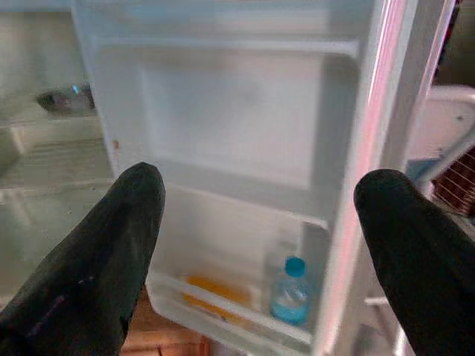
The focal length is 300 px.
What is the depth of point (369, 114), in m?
0.266
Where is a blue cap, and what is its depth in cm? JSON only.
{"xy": [294, 263], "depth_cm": 43.2}
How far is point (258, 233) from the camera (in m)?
0.495
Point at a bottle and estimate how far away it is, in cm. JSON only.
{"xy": [291, 296], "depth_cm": 44.5}
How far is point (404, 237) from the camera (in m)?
0.075
